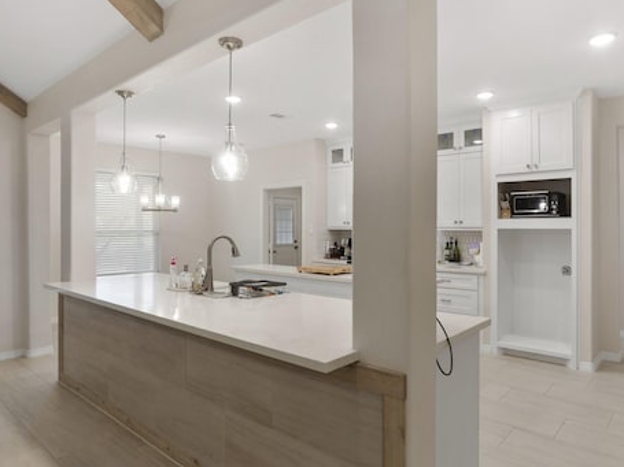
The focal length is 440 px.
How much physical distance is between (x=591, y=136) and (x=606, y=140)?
0.35 meters

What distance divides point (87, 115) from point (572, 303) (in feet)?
15.2

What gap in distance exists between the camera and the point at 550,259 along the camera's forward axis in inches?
173

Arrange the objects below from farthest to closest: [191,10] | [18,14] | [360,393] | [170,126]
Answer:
[170,126] > [18,14] > [191,10] > [360,393]

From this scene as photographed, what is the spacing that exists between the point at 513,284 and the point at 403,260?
3.68 meters

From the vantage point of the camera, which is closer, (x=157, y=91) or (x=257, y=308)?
(x=257, y=308)

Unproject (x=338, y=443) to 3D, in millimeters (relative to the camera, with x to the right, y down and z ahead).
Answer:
(105, 811, 1709)

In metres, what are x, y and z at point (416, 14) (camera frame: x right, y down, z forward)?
(0.36, -0.75, 1.49)

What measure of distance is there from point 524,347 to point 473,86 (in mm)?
2577

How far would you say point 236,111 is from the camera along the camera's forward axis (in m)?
5.01

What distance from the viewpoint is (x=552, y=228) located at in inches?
159

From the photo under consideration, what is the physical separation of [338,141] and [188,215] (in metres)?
3.00

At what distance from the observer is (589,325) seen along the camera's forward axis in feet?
12.6

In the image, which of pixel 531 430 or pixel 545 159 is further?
pixel 545 159

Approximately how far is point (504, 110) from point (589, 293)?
197cm

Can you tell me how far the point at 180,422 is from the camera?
2.56 metres

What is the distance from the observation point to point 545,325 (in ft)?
14.5

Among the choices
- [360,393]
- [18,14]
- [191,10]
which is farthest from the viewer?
[18,14]

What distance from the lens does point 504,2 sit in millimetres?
2390

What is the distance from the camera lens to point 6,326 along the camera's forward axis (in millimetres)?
4894

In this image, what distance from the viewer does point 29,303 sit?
4.95 metres

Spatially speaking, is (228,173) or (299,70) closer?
(228,173)

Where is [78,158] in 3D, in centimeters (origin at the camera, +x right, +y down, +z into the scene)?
(-194, -63, 395)
